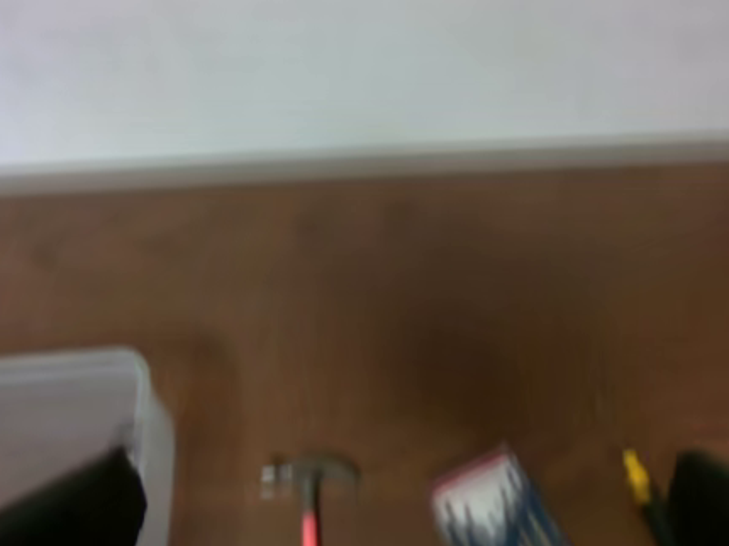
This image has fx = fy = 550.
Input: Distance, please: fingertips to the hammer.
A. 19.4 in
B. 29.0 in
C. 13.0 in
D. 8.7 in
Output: C
